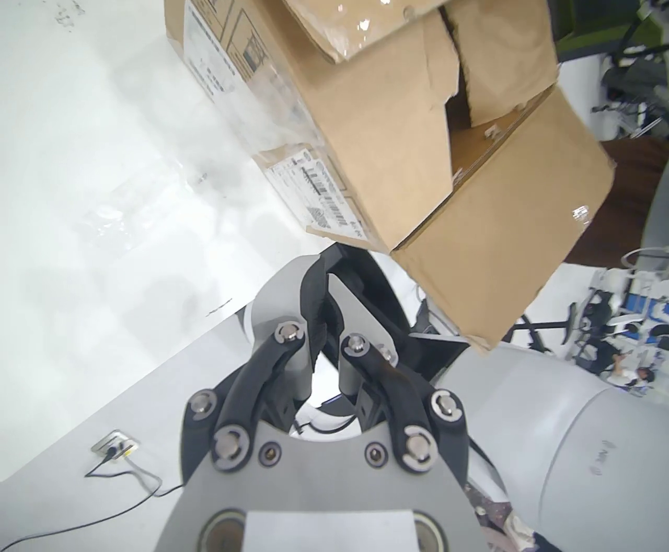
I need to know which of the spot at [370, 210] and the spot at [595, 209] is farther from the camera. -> spot at [595, 209]
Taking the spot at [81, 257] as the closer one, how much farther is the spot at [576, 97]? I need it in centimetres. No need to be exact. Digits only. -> 165
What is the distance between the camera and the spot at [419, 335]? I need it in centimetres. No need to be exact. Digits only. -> 76
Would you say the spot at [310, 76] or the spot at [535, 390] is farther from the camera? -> spot at [535, 390]
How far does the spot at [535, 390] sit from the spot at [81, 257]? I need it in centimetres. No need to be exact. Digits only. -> 56
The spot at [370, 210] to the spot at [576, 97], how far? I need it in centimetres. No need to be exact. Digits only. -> 308
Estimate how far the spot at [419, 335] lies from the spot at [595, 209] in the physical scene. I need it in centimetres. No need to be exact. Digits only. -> 58
